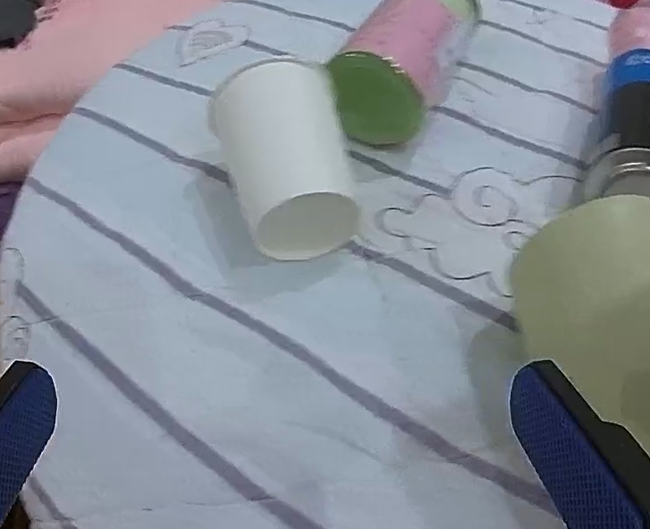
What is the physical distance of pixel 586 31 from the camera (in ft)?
1.311

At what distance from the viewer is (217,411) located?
0.736ft

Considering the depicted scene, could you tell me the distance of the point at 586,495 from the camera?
0.266ft

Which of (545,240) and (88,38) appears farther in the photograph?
(88,38)

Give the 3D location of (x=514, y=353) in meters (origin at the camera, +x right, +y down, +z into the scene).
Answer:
(0.084, 0.040, 0.234)

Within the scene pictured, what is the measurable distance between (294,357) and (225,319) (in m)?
0.039

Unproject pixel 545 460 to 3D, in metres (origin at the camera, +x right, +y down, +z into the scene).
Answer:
(0.044, 0.039, 0.098)

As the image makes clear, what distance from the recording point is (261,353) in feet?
0.793

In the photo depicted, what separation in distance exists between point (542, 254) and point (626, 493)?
0.139 metres

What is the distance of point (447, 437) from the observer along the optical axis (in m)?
0.212

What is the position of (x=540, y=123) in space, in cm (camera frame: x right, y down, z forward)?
(14.1, -8.8, 33.1)

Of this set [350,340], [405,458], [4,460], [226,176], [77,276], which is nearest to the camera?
[4,460]

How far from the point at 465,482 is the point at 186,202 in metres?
0.208

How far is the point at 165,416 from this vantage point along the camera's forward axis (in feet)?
0.732

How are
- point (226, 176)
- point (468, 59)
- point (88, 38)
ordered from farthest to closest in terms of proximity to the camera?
point (88, 38), point (468, 59), point (226, 176)

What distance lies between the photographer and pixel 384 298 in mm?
257

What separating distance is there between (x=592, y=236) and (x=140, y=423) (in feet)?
0.641

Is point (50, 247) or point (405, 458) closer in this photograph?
point (405, 458)

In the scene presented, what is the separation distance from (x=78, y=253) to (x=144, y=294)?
0.054m

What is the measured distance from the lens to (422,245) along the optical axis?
276 millimetres

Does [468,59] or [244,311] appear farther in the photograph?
[468,59]

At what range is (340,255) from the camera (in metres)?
0.275

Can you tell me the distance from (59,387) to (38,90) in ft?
2.210
